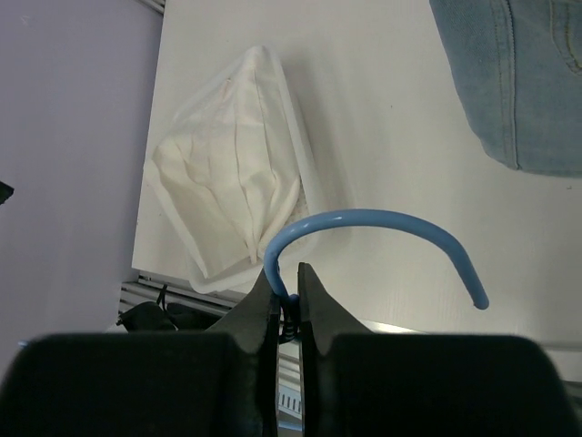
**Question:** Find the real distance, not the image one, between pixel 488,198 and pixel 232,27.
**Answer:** 24.5 inches

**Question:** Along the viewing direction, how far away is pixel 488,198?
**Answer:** 17.0 inches

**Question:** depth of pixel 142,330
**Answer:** 22.8 inches

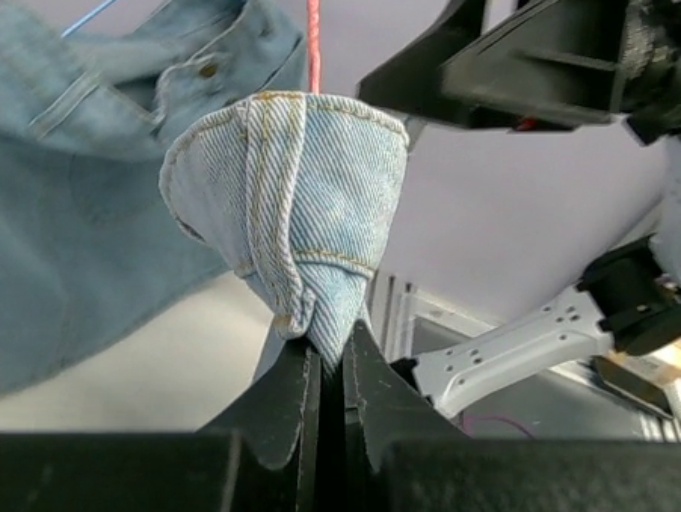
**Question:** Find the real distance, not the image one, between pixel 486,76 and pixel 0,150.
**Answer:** 13.4 inches

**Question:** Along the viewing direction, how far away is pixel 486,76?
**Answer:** 9.6 inches

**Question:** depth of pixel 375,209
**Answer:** 5.2 inches

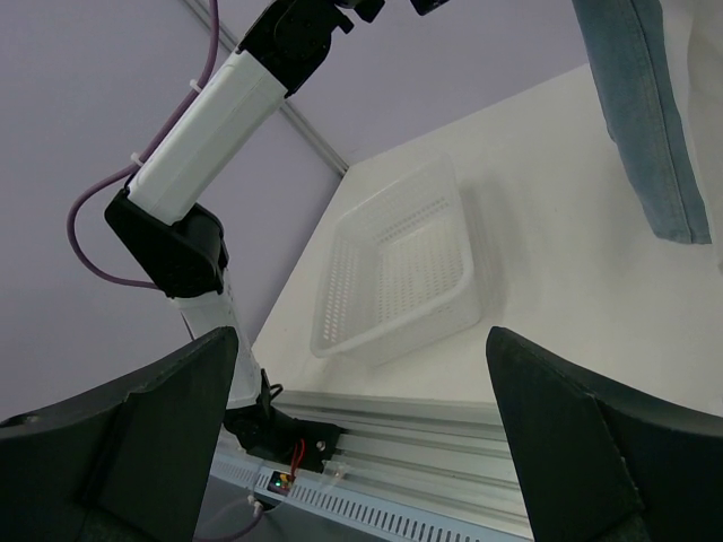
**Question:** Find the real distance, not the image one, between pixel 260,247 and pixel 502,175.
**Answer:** 23.2 inches

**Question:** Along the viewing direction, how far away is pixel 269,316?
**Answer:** 40.9 inches

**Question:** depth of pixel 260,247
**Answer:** 42.5 inches

